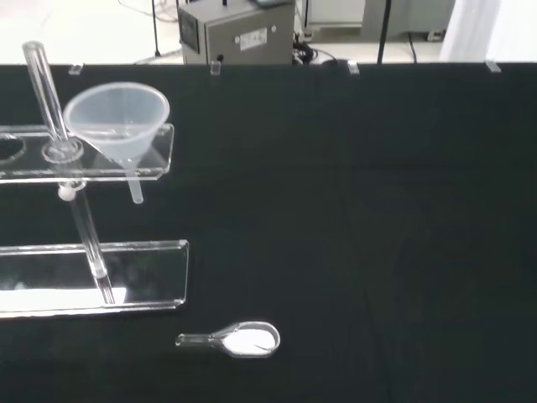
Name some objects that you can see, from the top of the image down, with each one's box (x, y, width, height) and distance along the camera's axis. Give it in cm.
1. gray metal box: [180, 0, 115, 65], 191.8 cm
2. clear plastic funnel: [64, 82, 105, 122], 50.0 cm
3. clear spoon: [175, 322, 105, 37], 53.4 cm
4. white powder: [223, 329, 53, 26], 53.3 cm

